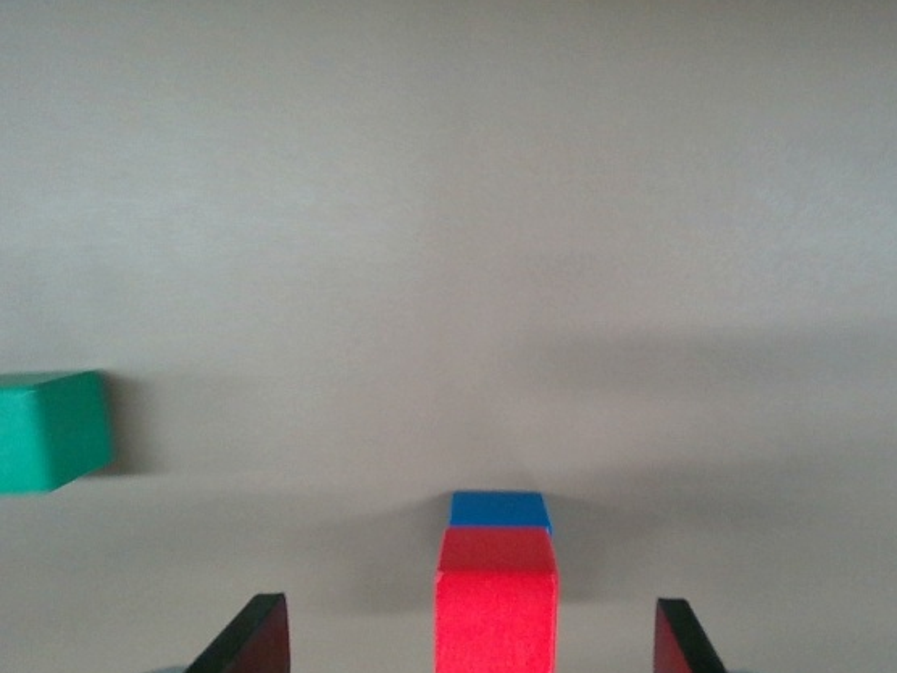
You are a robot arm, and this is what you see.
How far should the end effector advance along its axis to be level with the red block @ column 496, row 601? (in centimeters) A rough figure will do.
10
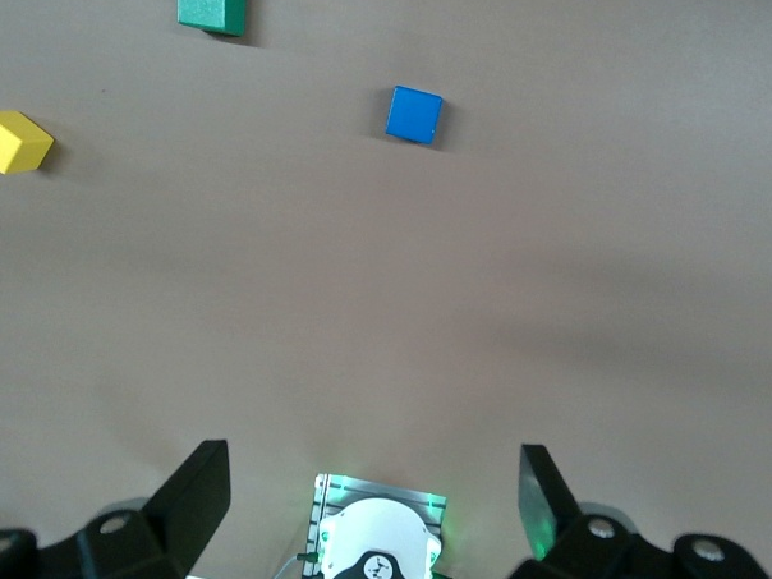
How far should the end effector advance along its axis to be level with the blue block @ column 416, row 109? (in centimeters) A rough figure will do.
37
